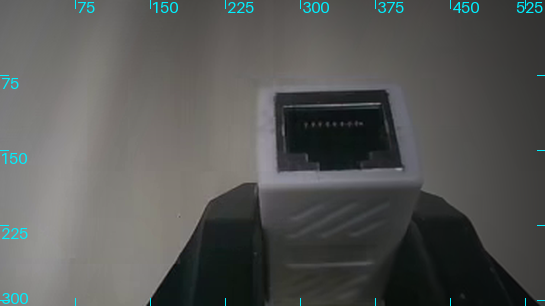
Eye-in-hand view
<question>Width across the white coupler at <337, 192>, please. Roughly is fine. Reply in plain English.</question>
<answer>From the image, the width of the white coupler at <337, 192> is estimated at 21 mm.</answer>
